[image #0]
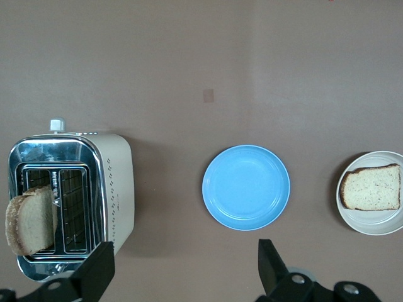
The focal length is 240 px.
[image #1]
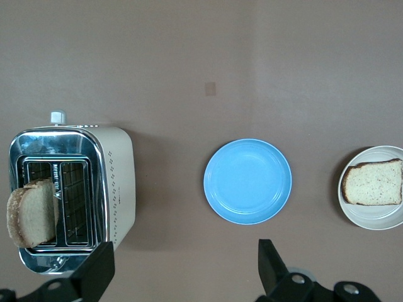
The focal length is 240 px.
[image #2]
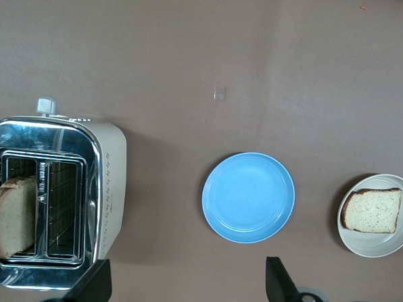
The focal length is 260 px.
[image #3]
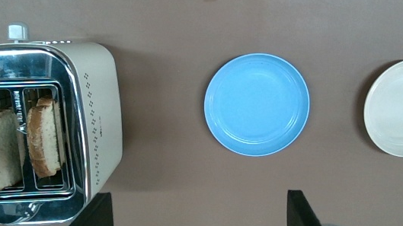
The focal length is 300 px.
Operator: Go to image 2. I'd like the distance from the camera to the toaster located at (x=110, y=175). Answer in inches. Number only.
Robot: 16
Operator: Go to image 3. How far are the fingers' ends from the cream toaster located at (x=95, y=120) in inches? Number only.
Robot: 12
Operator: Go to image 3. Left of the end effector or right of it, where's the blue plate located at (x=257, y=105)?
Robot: right
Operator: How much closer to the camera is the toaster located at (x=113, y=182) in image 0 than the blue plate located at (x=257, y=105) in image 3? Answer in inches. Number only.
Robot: 5
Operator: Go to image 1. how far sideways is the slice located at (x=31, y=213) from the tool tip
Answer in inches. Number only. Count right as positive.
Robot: -10
